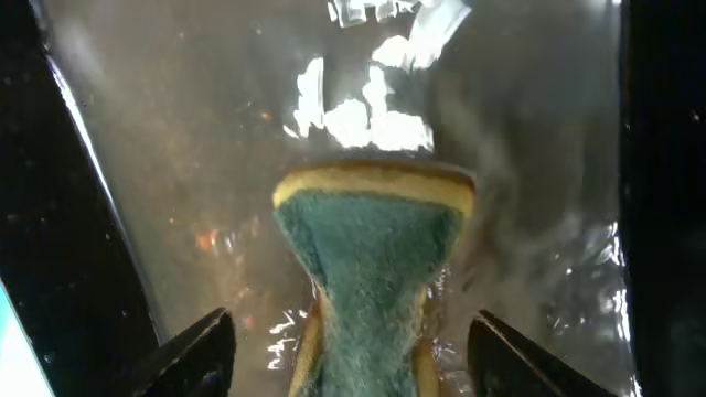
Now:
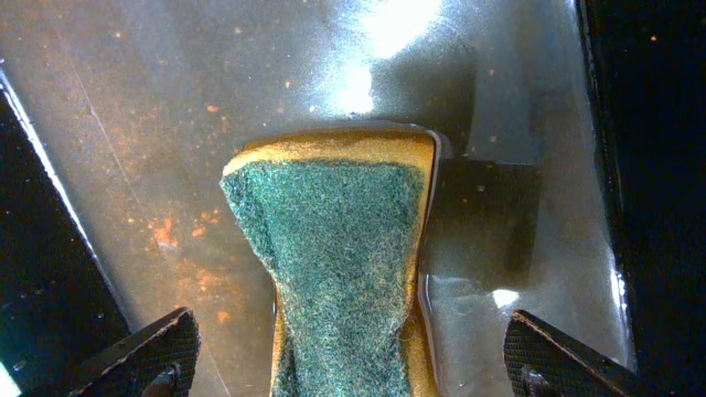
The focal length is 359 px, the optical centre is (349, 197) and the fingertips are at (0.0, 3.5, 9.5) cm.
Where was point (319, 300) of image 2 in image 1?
[356, 325]
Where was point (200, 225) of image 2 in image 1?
[238, 236]
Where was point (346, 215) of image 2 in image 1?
[392, 248]
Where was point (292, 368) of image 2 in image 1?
[320, 382]
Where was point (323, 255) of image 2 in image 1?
[365, 283]
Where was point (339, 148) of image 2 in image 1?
[386, 182]
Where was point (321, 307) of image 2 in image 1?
[356, 332]
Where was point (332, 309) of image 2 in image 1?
[367, 335]
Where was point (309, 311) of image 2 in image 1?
[344, 333]
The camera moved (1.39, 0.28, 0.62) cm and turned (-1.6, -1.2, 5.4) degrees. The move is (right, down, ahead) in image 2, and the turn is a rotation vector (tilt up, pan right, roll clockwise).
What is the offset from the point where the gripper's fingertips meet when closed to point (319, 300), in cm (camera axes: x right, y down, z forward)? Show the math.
Match in image 1: (356, 325)
Lens distortion: small
Corrected for the turn = (356, 325) rotated by (1.6, 1.2, -5.4) degrees = (375, 312)
Shift in x = 375 − 319 = 56 px
Pixels from centre = 375 − 349 = 26 px
Depth = (focal length × move right − pixels from centre × move ahead) ÷ shift = (359 × 1.39 − 26 × 0.62) ÷ 56 = (499.01 − 16.12) ÷ 56 = 482.89 ÷ 56 = 8.6 cm
Right of the camera = (x − centre x) × depth ÷ focal length = (319 − 349) × 8.6 ÷ 359 = -0.7 cm
Down from the camera = (y − centre y) × depth ÷ focal length = (300 − 197) × 8.6 ÷ 359 = 2.5 cm
Offset = (right, down, depth) − fingertips = (-0.7, 2.5, 8.6) − (0.0, 3.5, 9.5) = (-0.7, -1.0, -0.9) cm
Would the fingertips close on that exact spot? maybe
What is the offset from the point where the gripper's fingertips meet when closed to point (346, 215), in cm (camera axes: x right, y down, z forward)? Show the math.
Match in image 1: (392, 248)
Lens distortion: small
Corrected for the turn = (392, 248) rotated by (1.6, 1.2, -5.4) degrees = (404, 233)
Shift in x = 404 − 346 = 58 px
Pixels from centre = 404 − 349 = 55 px
Depth = (focal length × move right − pixels from centre × move ahead) ÷ shift = (359 × 1.39 − 55 × 0.62) ÷ 58 = (499.01 − 34.1) ÷ 58 = 464.91 ÷ 58 = 8.0 cm
Right of the camera = (x − centre x) × depth ÷ focal length = (346 − 349) × 8.0 ÷ 359 = -0.1 cm
Down from the camera = (y − centre y) × depth ÷ focal length = (215 − 197) × 8.0 ÷ 359 = 0.4 cm
Offset = (right, down, depth) − fingertips = (-0.1, 0.4, 8.0) − (0.0, 3.5, 9.5) = (-0.1, -3.1, -1.5) cm
Would the fingertips close on that exact spot? no
